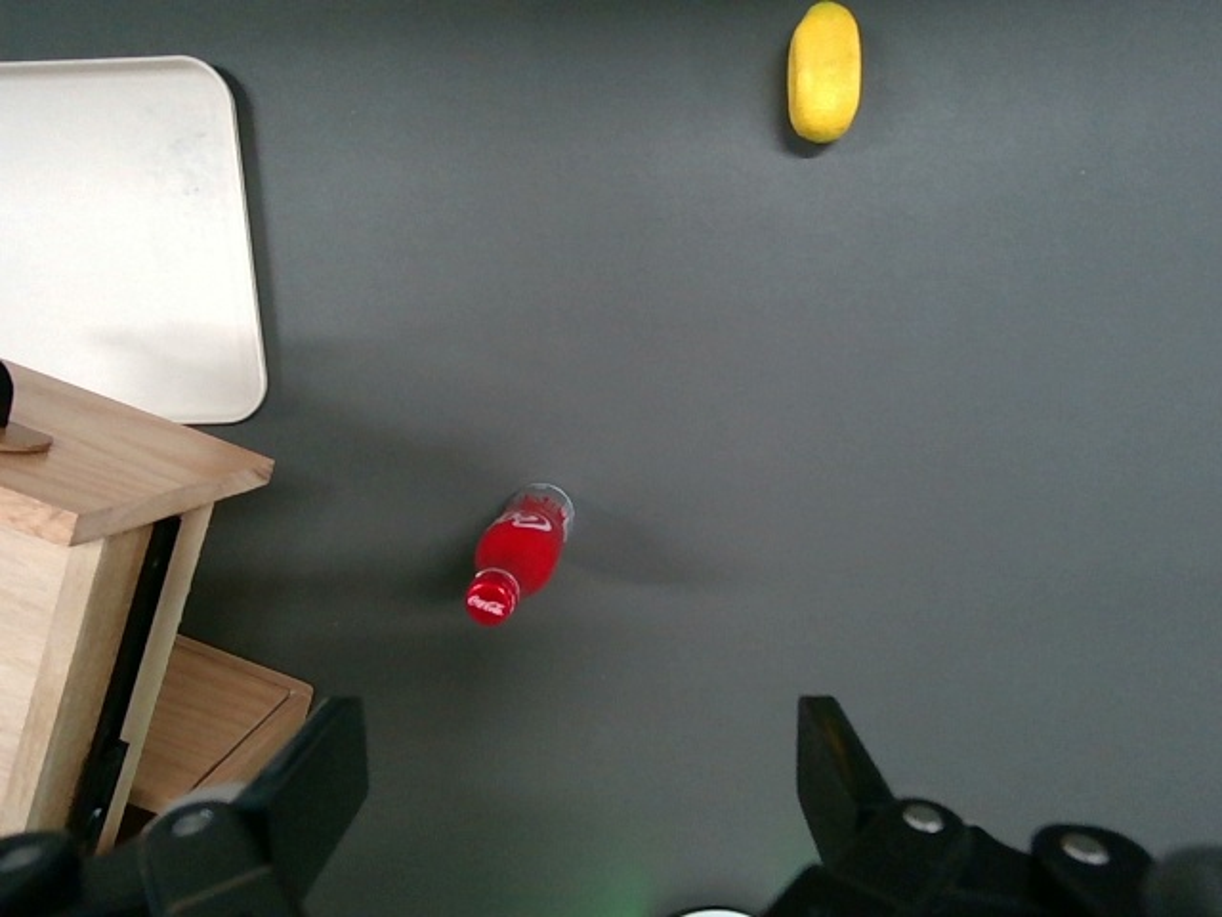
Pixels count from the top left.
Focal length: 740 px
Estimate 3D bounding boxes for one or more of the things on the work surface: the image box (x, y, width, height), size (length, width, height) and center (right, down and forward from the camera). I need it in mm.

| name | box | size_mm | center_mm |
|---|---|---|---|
| red soda bottle | [466, 483, 107, 144] | [45, 41, 197] | [-54, 50, 499] |

